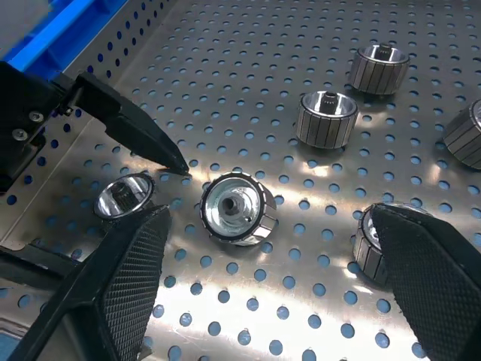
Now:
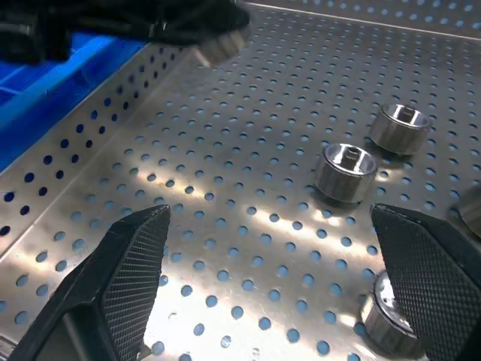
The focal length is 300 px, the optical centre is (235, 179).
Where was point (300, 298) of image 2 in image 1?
[293, 247]
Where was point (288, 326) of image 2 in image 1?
[284, 274]
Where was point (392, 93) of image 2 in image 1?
[370, 38]
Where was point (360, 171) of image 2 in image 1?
[339, 114]
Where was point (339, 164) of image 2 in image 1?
[318, 110]
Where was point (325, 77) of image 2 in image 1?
[300, 31]
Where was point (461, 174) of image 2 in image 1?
[445, 107]
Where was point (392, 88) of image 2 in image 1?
[370, 32]
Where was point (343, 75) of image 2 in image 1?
[317, 26]
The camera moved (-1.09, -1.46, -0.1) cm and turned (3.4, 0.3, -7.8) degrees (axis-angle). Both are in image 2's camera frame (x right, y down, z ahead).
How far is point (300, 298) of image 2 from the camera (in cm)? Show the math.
Match in image 1: (293, 247)
Lens distortion: small
With the camera's turn undone = (293, 247) rotated by (-3.4, -0.3, 7.8) degrees = (281, 273)
Shift in y = 273 - 298 = -25 px
Pixels from centre = 273 - 179 = 94 px
Depth = (focal length × move down - pixels from centre × move ahead) / shift = (300 × (-1.46) - 94 × (-0.1)) / (-25) = (-438 - (-9.4)) / (-25) = -428.6 / (-25) = 17.1 cm
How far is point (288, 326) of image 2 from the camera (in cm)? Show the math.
Match in image 1: (284, 274)
Lens distortion: small
With the camera's turn undone = (284, 274) rotated by (-3.4, -0.3, 7.8) degrees = (269, 300)
Shift in y = 300 - 326 = -26 px
Pixels from centre = 300 - 179 = 121 px
Depth = (focal length × move down - pixels from centre × move ahead) / shift = (300 × (-1.46) - 121 × (-0.1)) / (-26) = (-438 - (-12.1)) / (-26) = -425.9 / (-26) = 16.4 cm
